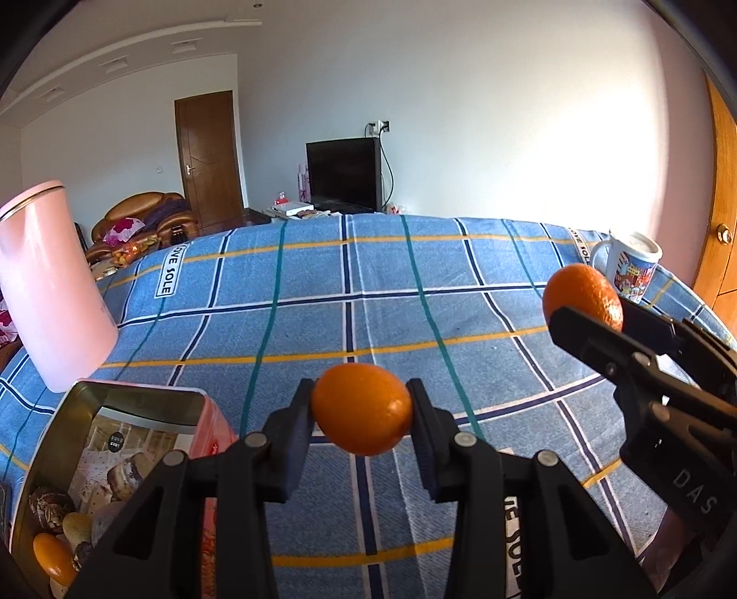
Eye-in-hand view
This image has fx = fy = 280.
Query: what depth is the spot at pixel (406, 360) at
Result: Close to 8.8 inches.
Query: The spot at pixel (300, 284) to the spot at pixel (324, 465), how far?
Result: Somewhere around 7.9 inches.
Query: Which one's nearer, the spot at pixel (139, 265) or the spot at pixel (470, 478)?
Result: I'd say the spot at pixel (470, 478).
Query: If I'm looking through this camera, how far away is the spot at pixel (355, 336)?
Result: 9.8 inches.
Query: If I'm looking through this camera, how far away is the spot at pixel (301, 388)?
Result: Maybe 4.2 inches.
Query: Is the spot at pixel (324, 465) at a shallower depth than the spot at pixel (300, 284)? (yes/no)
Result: yes
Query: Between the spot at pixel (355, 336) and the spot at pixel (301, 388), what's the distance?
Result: Straight line: 5.7 inches.
